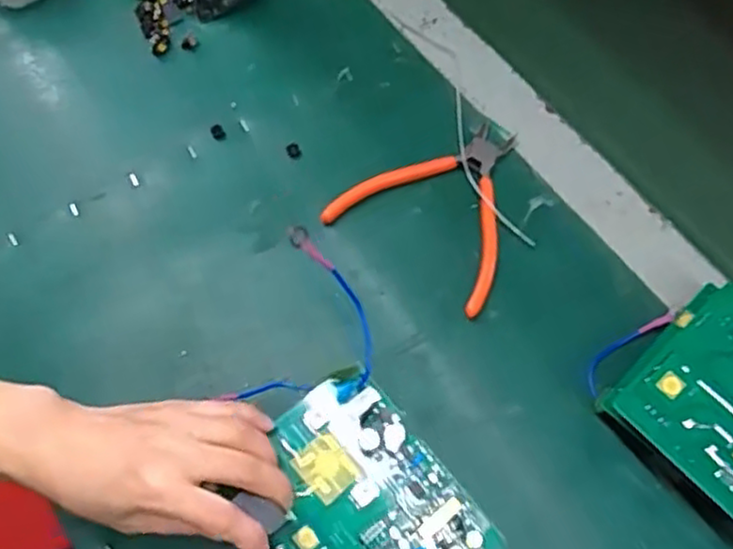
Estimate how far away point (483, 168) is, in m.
0.484
